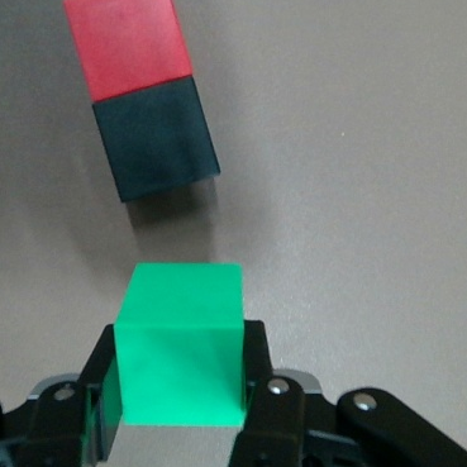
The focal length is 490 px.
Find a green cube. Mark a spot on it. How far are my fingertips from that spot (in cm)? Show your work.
Where the fingertips would meet: at (183, 347), depth ≈ 16.4 cm
Green cube: at (180, 322), depth ≈ 13.0 cm
Forward = object depth − fingertip depth = 13.0 − 16.4 = -3.4 cm
Right of the fingertips ≈ 0.1 cm
Down from the fingertips ≈ -1.9 cm
Total distance = √(forward² + right² + down²) = √((-3.4)² + 0.1² + (-1.9)²) = 3.9 cm
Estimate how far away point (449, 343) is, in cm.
21.2
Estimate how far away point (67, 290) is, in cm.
19.8
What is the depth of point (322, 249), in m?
0.205
